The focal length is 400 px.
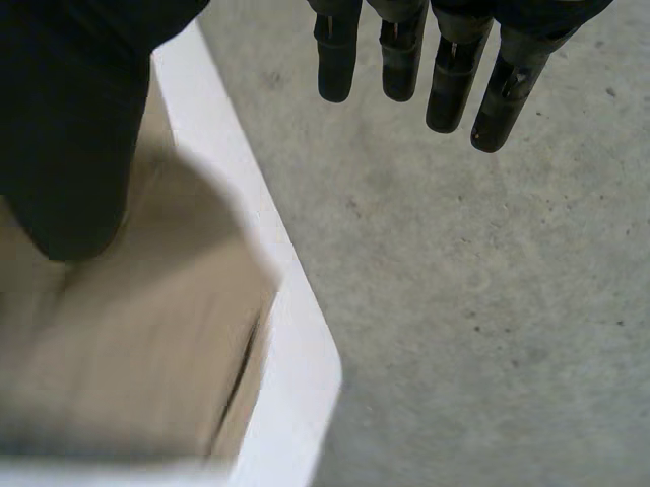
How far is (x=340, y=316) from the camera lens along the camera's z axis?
615 mm

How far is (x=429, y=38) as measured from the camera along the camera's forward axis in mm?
490

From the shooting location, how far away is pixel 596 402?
0.558 meters

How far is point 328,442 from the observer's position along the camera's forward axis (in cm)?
68.3

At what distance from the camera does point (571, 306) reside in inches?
20.95

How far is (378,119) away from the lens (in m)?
0.529

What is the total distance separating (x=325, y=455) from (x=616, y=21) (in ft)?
2.426

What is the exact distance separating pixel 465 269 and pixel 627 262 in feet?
0.641

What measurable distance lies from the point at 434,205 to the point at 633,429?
0.423m

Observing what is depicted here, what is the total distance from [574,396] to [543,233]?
245mm

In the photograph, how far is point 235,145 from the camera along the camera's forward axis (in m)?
0.547

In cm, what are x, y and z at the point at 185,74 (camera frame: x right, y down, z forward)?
(-16.8, -20.5, 49.1)

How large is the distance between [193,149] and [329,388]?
368 mm

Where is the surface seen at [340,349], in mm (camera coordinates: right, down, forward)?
(30, 172, 631)

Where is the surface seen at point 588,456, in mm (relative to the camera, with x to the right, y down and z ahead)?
(392, 317, 581)

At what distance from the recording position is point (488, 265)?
0.544 metres

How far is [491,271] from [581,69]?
0.266 m

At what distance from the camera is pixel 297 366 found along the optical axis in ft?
1.701
